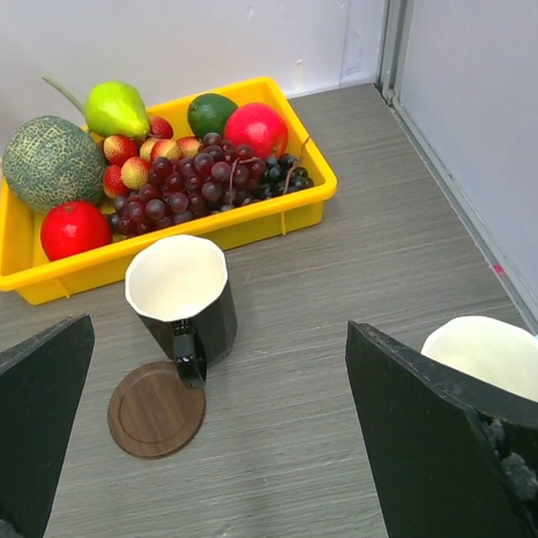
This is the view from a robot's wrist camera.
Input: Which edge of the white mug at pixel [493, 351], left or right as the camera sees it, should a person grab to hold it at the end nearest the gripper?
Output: Left.
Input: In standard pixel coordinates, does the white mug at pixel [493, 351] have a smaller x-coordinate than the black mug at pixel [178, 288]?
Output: No.
